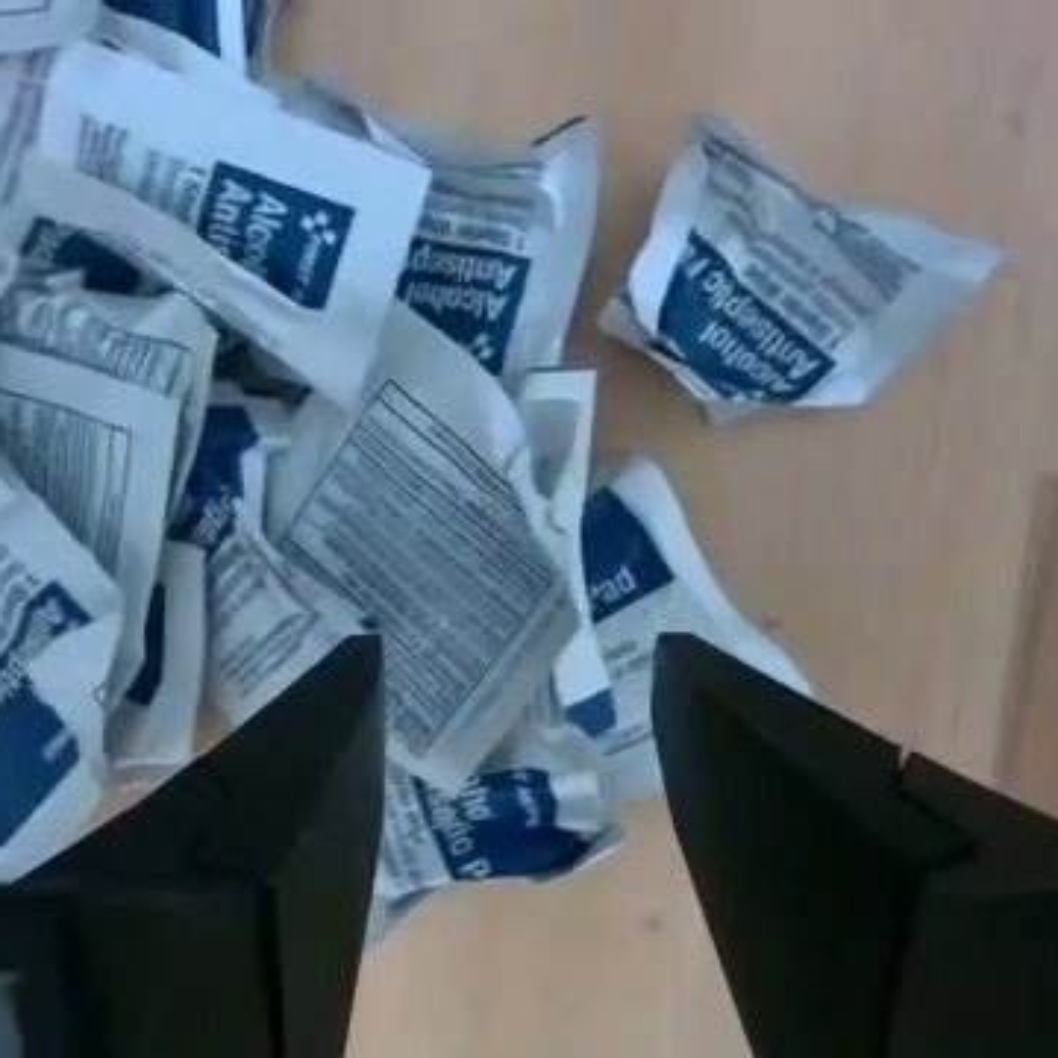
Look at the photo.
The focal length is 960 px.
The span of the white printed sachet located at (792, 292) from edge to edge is 4.0 cm.
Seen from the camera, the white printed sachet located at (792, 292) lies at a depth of 13.5 cm.
